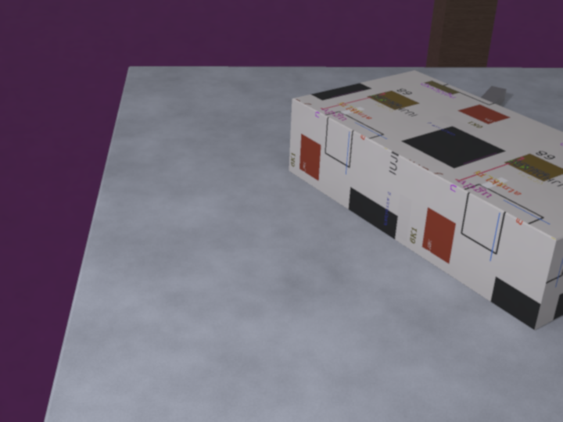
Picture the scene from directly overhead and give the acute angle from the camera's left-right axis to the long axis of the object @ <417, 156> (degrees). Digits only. 54
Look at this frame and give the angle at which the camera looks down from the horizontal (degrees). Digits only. 29
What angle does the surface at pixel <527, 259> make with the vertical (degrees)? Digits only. 0
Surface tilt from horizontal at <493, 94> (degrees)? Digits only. 1
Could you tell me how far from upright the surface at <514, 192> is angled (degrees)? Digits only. 90
